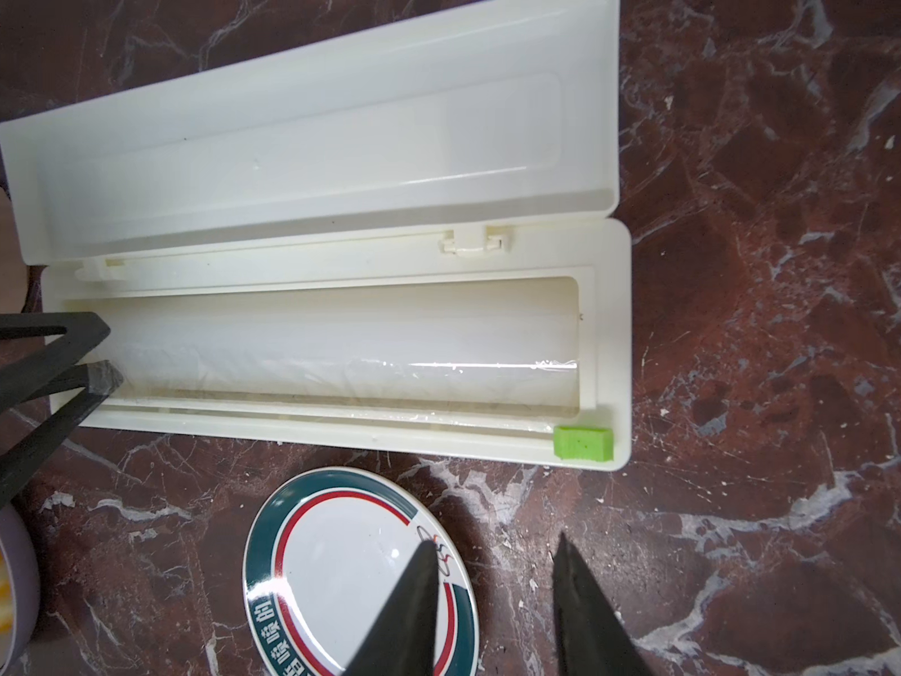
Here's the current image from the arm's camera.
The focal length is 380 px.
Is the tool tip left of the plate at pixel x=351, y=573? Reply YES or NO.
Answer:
NO
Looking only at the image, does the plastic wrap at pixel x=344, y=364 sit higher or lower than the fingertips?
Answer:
higher
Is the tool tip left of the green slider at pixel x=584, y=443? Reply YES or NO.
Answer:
YES
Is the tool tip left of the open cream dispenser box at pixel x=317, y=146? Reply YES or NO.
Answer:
NO
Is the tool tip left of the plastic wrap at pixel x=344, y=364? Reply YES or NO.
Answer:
NO
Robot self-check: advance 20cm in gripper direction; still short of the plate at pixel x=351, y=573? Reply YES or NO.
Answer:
NO
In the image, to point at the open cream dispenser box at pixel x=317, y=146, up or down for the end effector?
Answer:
up
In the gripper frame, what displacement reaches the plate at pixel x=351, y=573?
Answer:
left: 10.3cm, down: 17.3cm and forward: 11.1cm
